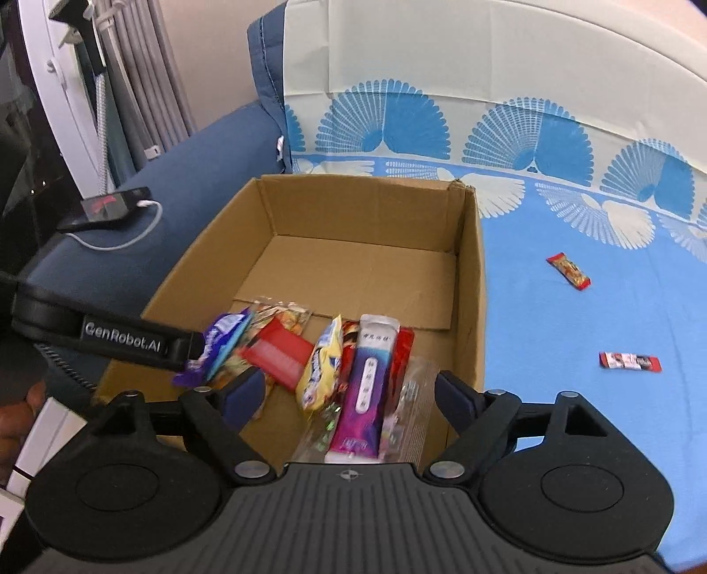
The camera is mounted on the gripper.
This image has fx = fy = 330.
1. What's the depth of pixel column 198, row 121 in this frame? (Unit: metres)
I'd say 0.91 metres.
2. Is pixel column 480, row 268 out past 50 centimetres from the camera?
No.
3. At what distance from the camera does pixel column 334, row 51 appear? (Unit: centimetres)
51 centimetres from the camera.
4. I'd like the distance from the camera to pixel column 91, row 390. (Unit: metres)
About 0.27 metres from the camera.
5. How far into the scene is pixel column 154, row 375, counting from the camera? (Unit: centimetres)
Roughly 27 centimetres.
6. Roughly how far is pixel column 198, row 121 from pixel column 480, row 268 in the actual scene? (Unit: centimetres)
About 106 centimetres.
